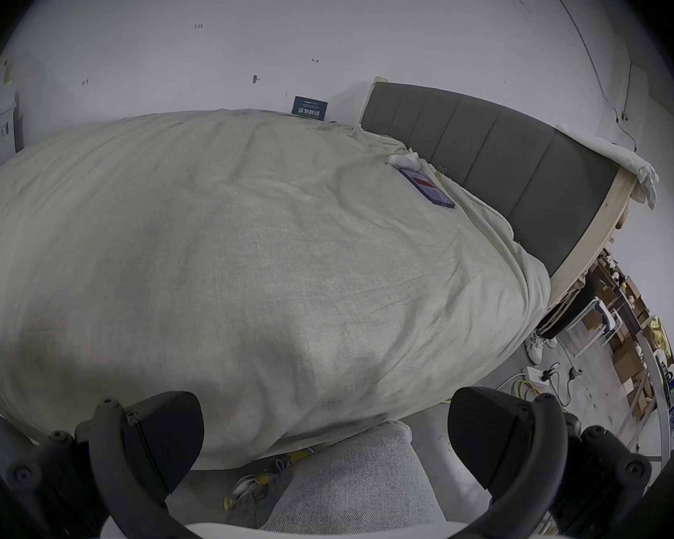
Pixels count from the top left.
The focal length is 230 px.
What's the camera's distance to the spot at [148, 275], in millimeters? 140 mm
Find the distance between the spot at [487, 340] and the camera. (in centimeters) 23.6 cm
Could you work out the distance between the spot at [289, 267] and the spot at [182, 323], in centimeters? 9.9 cm
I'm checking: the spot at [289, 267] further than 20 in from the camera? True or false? False
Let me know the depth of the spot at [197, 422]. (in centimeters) 6.8 cm
